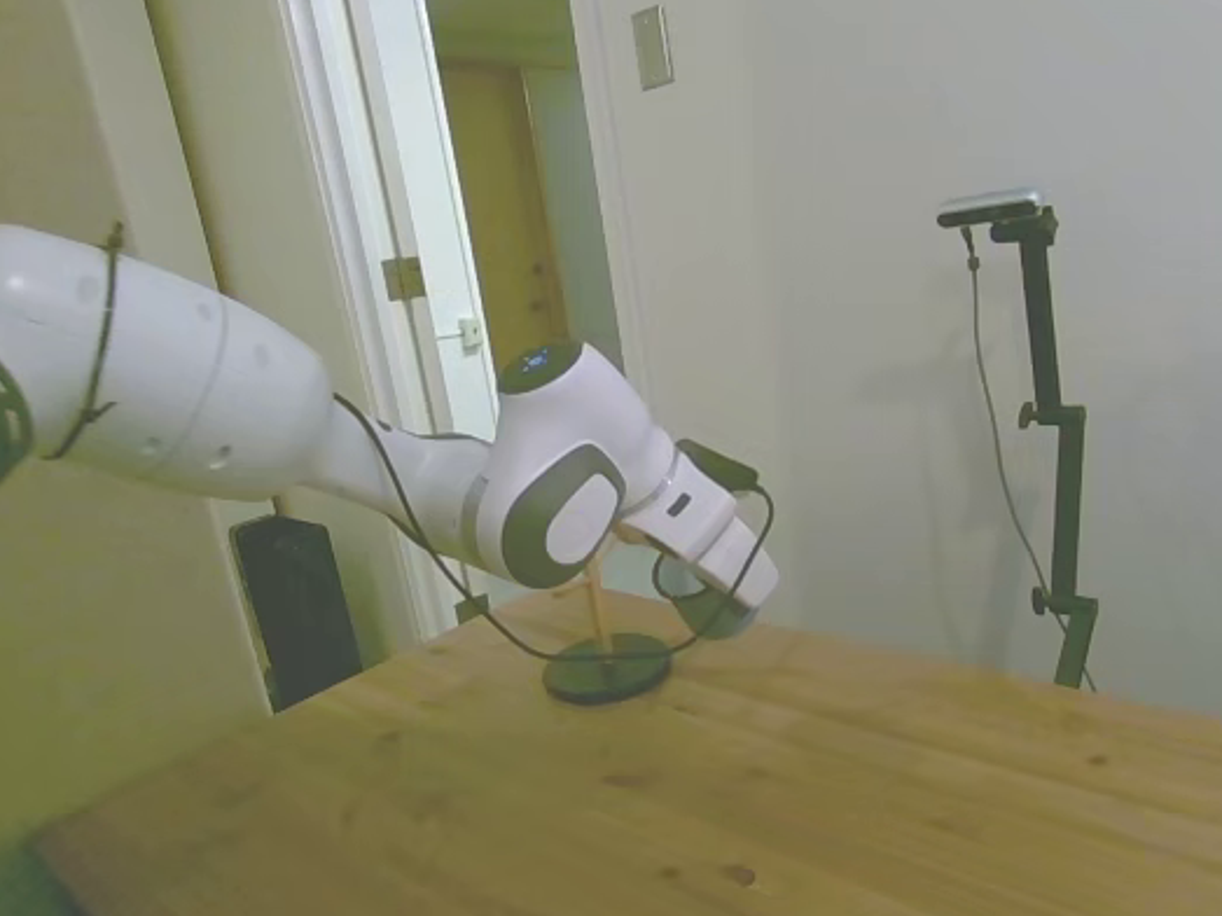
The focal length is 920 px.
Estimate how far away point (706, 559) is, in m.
0.725
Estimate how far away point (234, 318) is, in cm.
49.4
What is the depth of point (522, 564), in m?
0.647
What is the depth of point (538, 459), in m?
0.653
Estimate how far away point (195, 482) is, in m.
0.494
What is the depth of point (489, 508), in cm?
65.2
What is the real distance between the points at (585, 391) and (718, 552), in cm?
16.8
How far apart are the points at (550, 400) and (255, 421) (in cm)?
20.9
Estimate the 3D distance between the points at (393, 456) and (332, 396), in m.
0.148
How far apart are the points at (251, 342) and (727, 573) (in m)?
0.385
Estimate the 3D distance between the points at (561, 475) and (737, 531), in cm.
15.7
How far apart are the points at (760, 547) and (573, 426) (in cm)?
18.6
